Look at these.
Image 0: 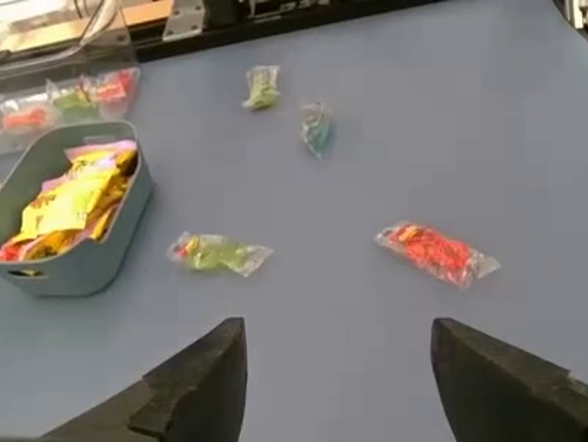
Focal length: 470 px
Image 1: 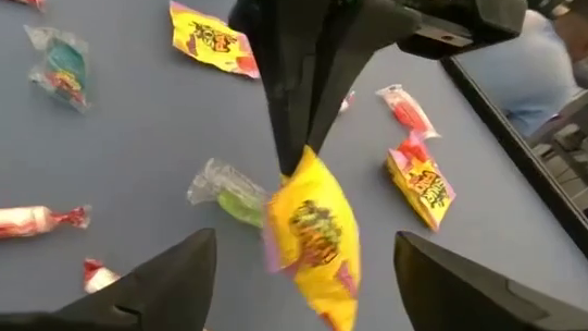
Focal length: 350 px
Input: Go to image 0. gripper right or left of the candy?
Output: left
